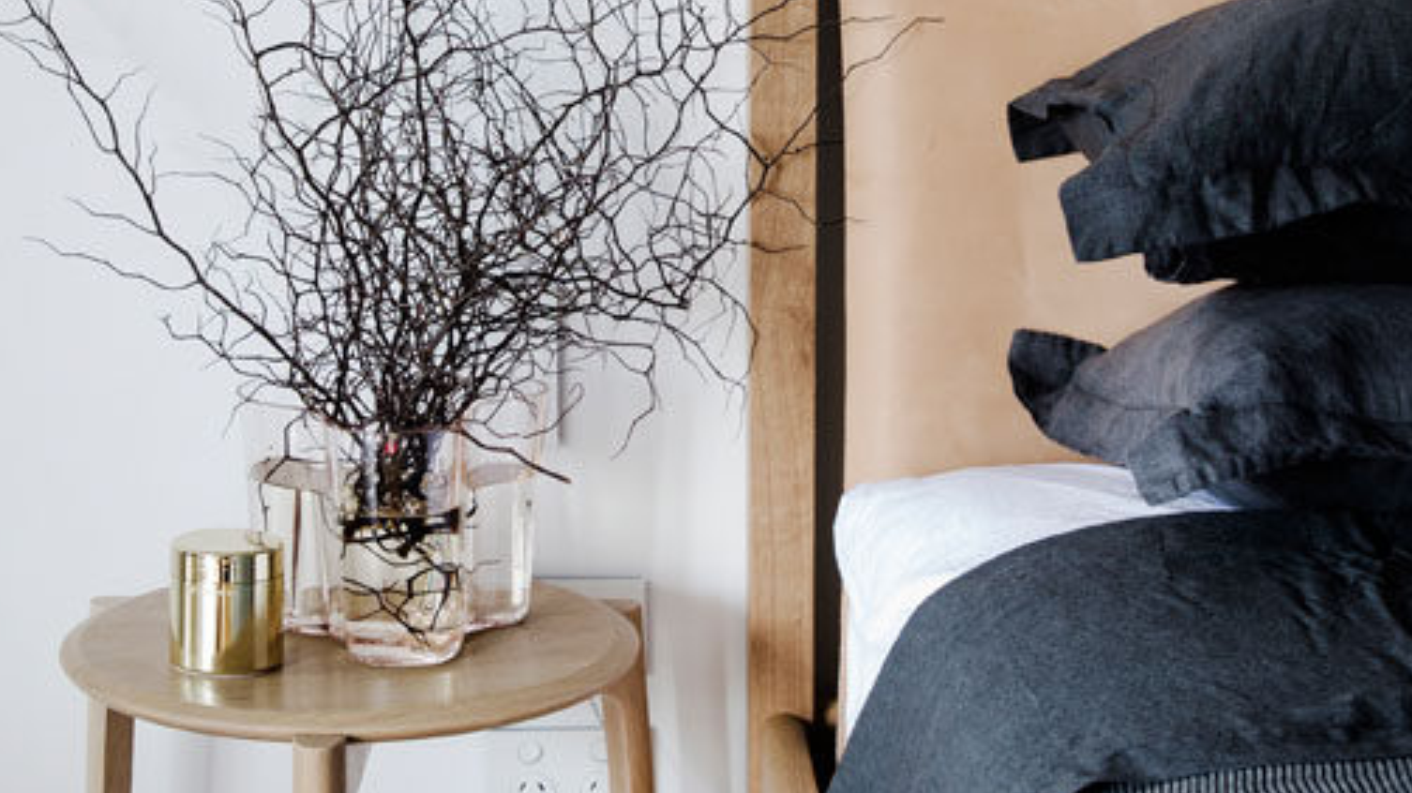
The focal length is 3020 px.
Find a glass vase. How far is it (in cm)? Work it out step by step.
Position in the image: (400, 544)
Edges: (400, 426), (403, 662)
Span in pixels = sqrt((403 - 400)**2 + (662 - 426)**2) = 236 px
Actual span ~ 16.3 cm
Depth = focal length * actual span / span in pixels = 3020 * 16.3 / 236 = 208.6 cm
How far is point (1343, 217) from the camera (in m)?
1.833
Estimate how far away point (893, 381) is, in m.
2.219
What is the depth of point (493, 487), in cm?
216.1
